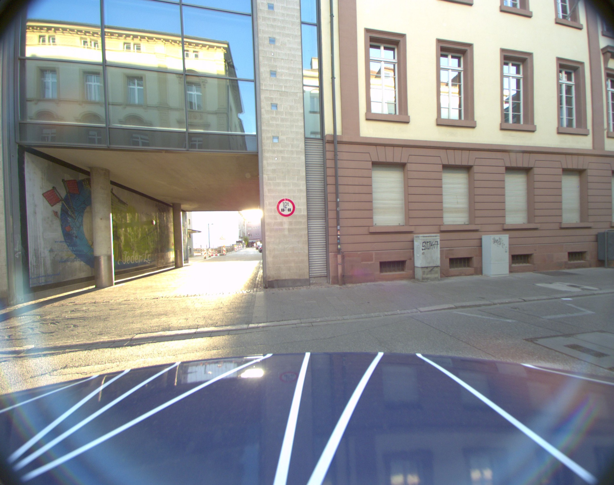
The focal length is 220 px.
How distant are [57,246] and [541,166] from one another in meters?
17.1

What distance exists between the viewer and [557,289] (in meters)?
6.38

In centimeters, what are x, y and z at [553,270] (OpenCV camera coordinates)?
(954, 98, 839)

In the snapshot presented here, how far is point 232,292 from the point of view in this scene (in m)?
6.83

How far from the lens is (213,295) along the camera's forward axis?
6.50 m

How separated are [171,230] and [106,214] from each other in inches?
287

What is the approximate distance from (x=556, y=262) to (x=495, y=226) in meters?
3.13

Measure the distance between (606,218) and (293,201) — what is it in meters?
13.1

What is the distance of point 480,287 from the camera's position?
6.75 metres

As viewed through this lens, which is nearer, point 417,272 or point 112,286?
point 417,272

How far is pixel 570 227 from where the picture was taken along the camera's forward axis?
8.53 m

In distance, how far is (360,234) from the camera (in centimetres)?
700

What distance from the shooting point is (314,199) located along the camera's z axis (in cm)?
694

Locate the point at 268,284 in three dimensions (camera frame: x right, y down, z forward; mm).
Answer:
(-1202, 1186, 6534)

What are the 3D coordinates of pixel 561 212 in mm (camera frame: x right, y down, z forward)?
(9979, -1285, 8493)

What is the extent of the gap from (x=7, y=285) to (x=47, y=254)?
121 centimetres

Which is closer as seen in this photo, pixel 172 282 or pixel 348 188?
pixel 348 188

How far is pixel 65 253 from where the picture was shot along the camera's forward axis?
6914 millimetres

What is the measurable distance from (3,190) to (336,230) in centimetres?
857

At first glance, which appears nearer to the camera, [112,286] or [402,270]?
[402,270]

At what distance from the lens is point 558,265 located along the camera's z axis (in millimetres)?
8451

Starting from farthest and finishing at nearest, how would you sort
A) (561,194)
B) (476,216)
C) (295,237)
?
1. (561,194)
2. (476,216)
3. (295,237)

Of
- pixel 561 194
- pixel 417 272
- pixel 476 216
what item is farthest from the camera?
pixel 561 194
